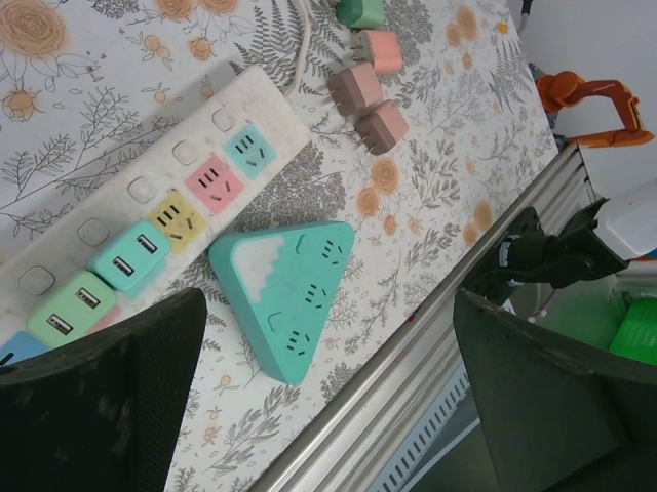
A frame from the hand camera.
In a mirrored copy of this image, which would be further left, the teal plug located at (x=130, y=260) or the white power strip?
A) the teal plug B) the white power strip
B
Rotate the picture 90 degrees clockwise: which edge, top or bottom, is the teal plug now closer to?
A) top B) bottom
A
Which of the white power strip or the teal plug has the larger y coordinate if y increases downward in the image?
A) the teal plug B) the white power strip
A
Turn the image a quarter turn counterclockwise. Which of the teal triangular socket block located at (x=279, y=276) or the white power strip would then be further left?
A) the white power strip B) the teal triangular socket block
A
From the camera's perspective, if the gripper moves sideways to knock the white power strip aside, is the gripper side closest to the white power strip its right or left?
A) right B) left
B
